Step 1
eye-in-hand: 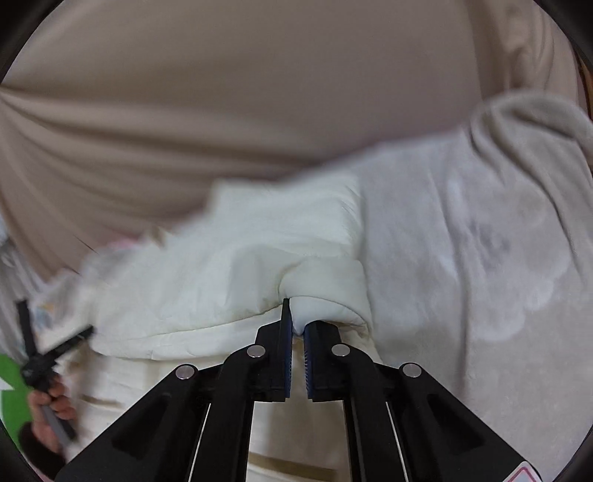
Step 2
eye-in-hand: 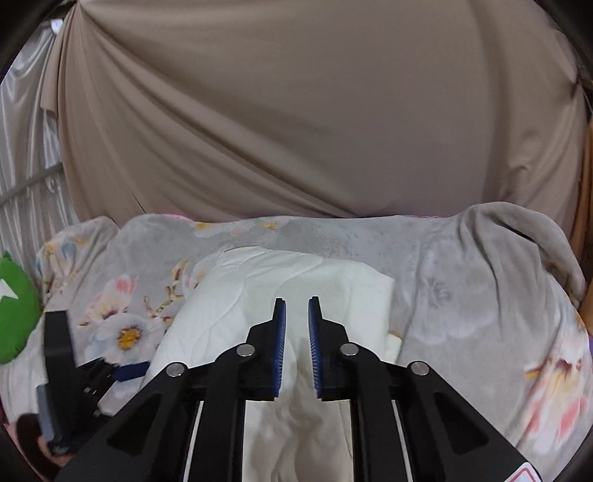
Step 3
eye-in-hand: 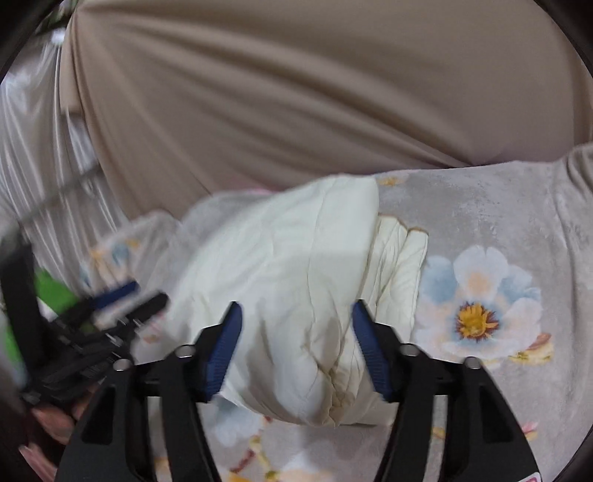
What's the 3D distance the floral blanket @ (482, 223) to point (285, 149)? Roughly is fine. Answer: 386mm
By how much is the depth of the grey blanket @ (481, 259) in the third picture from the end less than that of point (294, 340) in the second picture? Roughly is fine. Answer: 57mm
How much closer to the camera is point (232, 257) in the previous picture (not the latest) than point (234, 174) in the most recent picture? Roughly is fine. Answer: 225mm
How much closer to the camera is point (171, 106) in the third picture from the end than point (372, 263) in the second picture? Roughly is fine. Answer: 151mm
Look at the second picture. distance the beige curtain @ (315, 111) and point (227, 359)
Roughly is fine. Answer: 409mm
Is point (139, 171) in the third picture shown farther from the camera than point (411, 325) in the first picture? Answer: yes
